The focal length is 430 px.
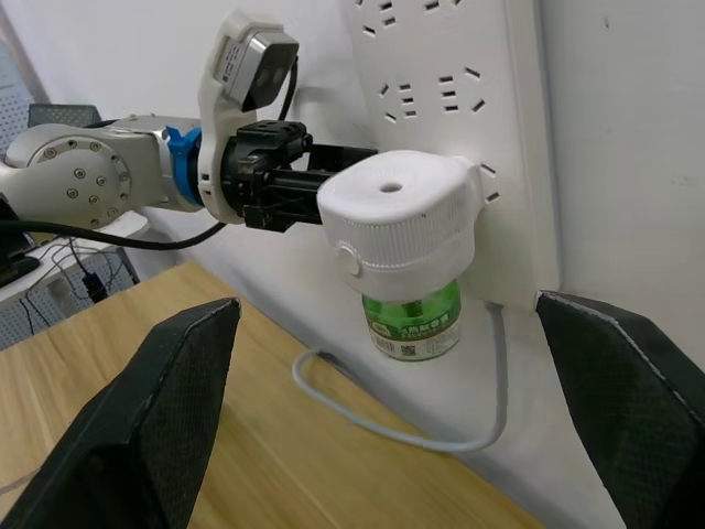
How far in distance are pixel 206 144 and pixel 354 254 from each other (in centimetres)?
13.0

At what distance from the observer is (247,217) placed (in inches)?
9.28

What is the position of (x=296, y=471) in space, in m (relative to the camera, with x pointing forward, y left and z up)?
(0.365, 0.048, -0.174)

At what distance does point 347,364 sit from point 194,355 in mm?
422

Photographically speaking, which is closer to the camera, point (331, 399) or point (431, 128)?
point (431, 128)

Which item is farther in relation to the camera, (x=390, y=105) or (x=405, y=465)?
(x=405, y=465)

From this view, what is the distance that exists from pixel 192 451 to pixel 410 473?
12.46 inches

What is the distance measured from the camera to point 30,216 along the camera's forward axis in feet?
0.73

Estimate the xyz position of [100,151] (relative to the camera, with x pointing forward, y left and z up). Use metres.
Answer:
(0.238, 0.142, 0.065)

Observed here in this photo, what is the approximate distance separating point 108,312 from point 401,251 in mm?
599

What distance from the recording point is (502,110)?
159mm

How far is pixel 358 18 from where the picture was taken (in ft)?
0.59

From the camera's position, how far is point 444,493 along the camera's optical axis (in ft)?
1.09

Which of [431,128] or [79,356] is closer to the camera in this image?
[431,128]

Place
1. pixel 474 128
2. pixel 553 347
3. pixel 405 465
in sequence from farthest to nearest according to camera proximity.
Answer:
pixel 405 465, pixel 474 128, pixel 553 347

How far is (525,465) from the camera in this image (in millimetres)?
330

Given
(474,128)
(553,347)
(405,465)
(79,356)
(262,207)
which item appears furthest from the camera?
(79,356)

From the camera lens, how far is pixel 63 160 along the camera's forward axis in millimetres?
228

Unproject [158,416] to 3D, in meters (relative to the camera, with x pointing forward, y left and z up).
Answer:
(0.063, 0.029, -0.022)

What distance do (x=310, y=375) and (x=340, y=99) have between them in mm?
284

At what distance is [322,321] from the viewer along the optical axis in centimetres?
49.2

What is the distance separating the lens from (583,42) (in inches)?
6.43

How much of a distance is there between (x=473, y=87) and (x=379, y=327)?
10.0cm
